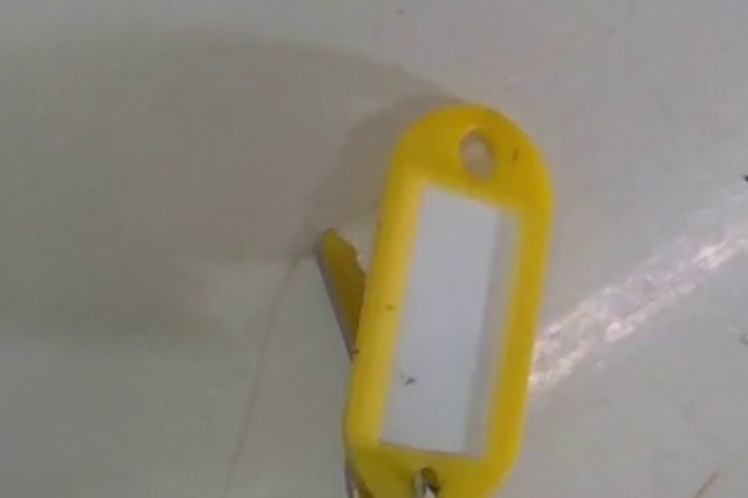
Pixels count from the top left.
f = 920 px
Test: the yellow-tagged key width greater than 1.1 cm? Yes
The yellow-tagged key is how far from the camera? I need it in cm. 10.8 cm
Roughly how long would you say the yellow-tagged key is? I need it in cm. 4.3 cm
